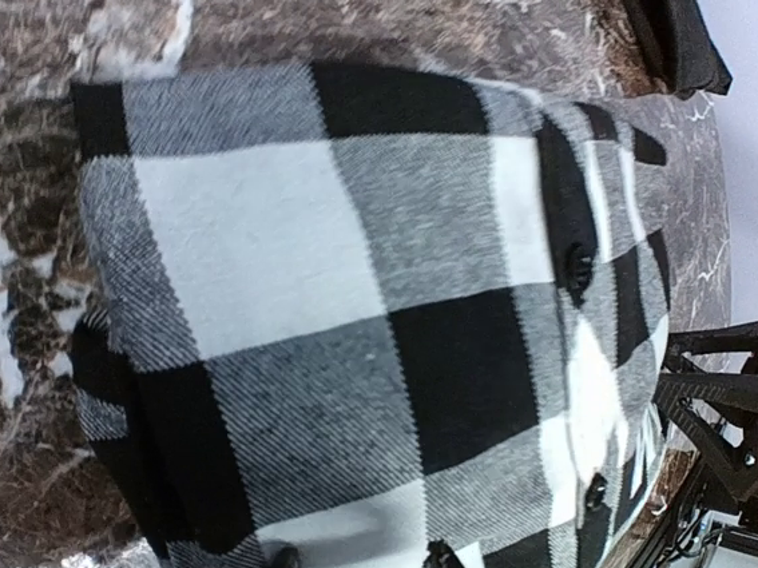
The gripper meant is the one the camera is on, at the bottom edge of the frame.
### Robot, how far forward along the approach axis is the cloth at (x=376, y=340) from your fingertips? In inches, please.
Approximately 0.8 inches.

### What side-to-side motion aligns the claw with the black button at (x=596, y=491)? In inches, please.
Right 3.0 inches.

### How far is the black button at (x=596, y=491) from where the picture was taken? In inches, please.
Approximately 5.0 inches.

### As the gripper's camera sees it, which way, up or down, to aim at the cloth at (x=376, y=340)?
Up.

